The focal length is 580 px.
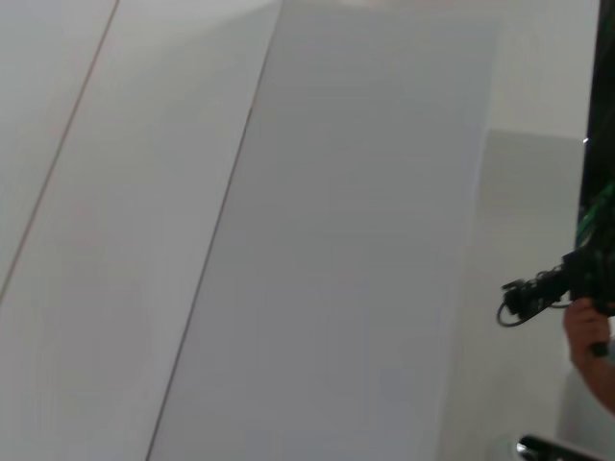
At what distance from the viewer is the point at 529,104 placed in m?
2.244

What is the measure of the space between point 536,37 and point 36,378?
7.566 feet

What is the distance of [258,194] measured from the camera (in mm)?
938

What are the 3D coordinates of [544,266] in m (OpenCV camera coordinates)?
(0.793, 0.108, 1.922)

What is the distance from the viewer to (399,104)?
95.8 cm

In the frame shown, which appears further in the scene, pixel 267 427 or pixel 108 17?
pixel 267 427

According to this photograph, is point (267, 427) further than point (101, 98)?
Yes

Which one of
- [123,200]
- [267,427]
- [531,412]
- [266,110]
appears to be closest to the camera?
[123,200]

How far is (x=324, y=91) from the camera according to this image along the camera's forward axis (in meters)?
0.981

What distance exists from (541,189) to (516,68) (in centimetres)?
54.6

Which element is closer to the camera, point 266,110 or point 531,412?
point 266,110

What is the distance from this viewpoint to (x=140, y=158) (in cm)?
68.7

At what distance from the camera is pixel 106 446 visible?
2.362 ft

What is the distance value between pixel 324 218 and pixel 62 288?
429 millimetres

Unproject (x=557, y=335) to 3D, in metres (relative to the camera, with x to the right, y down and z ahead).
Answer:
(0.789, 0.315, 1.816)

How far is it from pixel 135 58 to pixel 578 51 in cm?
214.1

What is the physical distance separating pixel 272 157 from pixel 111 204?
0.362 metres

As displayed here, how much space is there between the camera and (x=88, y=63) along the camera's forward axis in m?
0.568

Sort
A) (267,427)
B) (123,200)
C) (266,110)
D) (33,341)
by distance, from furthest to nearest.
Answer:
(266,110), (267,427), (123,200), (33,341)

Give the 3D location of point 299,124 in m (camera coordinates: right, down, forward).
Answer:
(-0.003, -0.181, 0.968)

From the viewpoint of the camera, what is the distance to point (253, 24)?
937mm

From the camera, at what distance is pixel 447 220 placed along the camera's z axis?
2.915 feet

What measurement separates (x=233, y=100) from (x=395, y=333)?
43.5 cm
